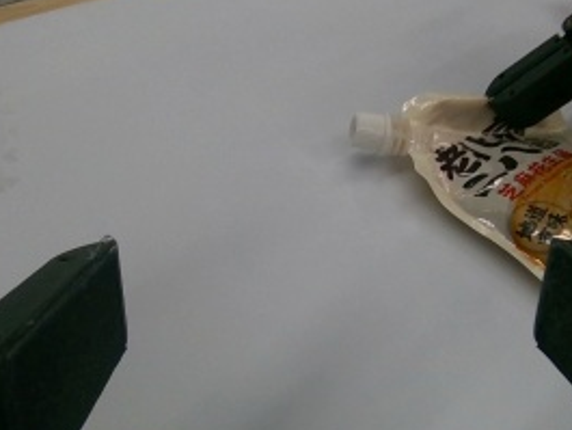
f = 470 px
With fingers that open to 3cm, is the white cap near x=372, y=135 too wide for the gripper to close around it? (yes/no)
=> no
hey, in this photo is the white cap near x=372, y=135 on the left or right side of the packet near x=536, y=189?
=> left
